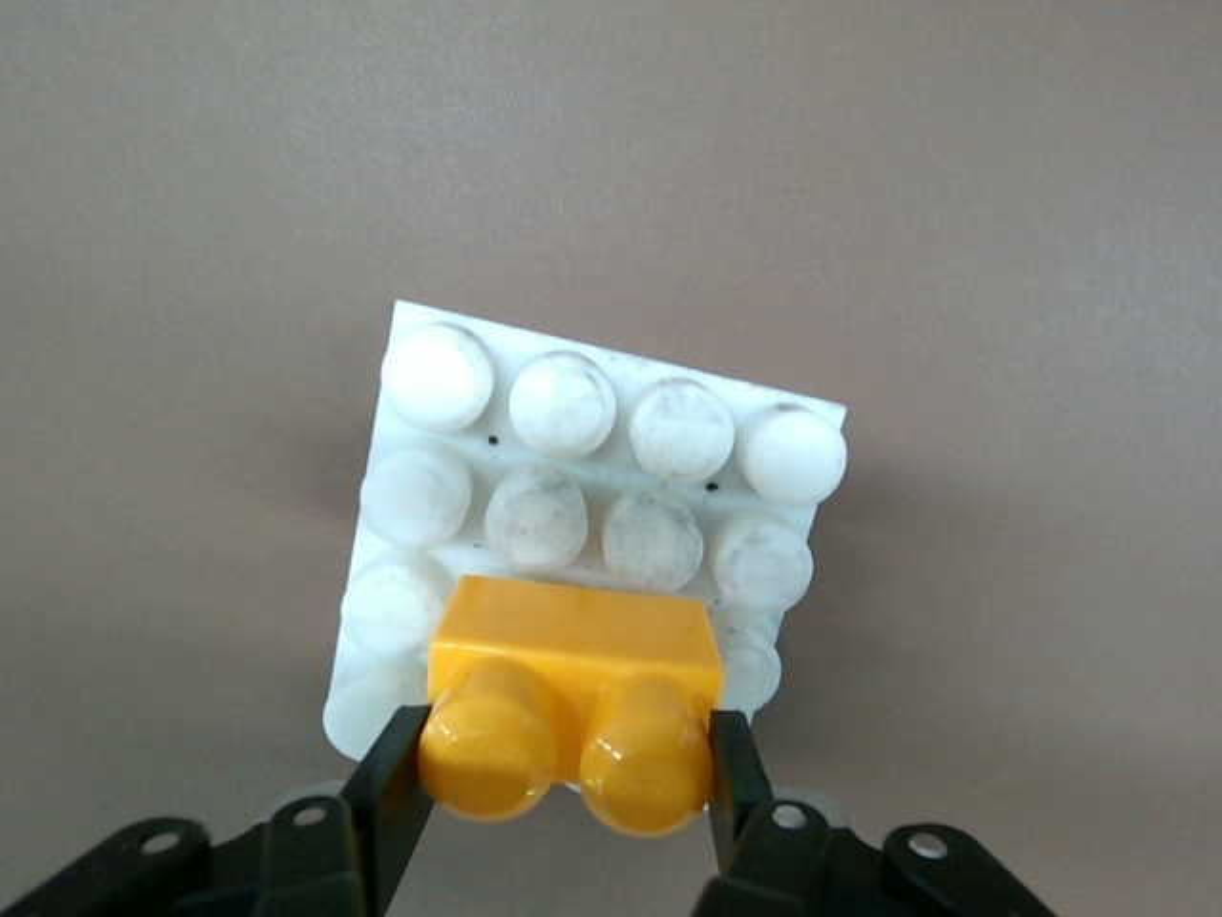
Q: Planning a pinch grasp: is the yellow block narrower than the 0.9 inches finger gap? Yes or no?
A: No.
Q: How far away does the yellow block sit from the point where this was shot in inches? Just the number.
A: 5.9
